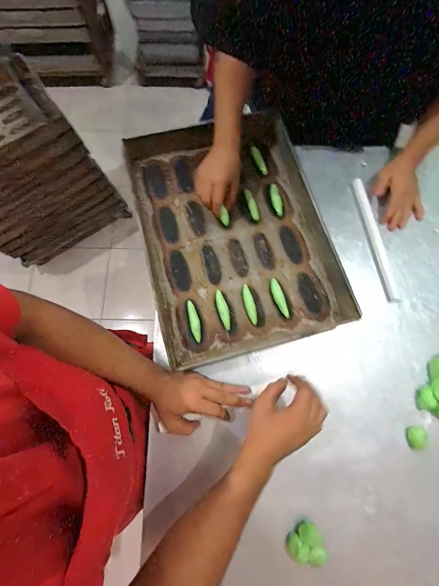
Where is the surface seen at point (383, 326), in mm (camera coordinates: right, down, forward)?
(330, 66, 539)

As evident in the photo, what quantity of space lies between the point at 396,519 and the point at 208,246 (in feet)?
1.93

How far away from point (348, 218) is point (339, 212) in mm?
24

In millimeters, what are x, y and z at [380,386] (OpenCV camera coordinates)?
(307, 178, 512)

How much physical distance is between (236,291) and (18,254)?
1.16 m

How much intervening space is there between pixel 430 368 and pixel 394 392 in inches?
3.31

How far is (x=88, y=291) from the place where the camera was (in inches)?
57.14

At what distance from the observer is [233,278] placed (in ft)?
1.85

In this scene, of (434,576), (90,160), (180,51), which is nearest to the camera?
(434,576)

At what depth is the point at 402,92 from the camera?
53.7 centimetres

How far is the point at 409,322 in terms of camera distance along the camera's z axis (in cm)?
54.2

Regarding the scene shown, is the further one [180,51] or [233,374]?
[180,51]

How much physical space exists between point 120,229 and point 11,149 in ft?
1.90

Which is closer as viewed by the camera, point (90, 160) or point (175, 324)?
point (175, 324)

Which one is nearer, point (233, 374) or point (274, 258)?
point (233, 374)

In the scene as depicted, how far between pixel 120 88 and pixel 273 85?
1.43 m

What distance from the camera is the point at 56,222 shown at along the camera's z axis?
1.16 meters

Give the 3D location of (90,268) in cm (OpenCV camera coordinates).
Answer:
(-68.1, -12.9, 141.9)

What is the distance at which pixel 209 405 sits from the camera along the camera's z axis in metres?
0.46

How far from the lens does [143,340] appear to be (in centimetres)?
71.3

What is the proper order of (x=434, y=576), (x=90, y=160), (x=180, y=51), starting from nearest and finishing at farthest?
(x=434, y=576)
(x=90, y=160)
(x=180, y=51)

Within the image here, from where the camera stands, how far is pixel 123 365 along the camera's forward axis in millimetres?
432

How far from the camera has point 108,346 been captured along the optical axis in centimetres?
42.0
